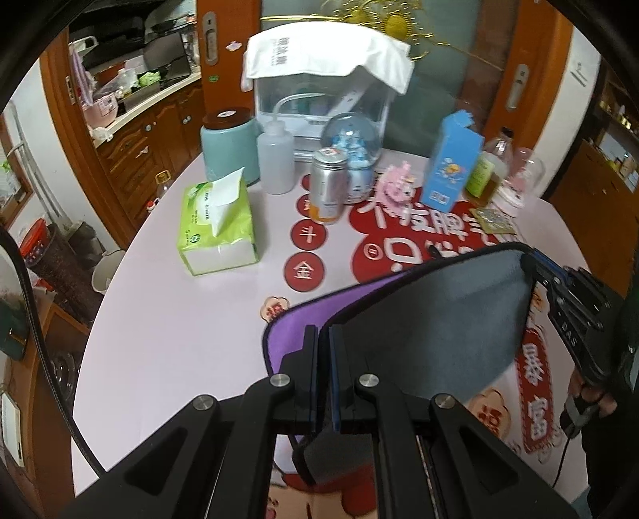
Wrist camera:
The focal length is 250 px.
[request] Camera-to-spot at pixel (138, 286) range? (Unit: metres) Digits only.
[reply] 0.298
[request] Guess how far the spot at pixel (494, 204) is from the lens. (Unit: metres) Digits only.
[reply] 0.483
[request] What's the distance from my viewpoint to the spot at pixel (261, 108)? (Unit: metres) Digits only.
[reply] 0.382
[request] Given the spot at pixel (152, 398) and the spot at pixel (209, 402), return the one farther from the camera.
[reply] spot at pixel (152, 398)
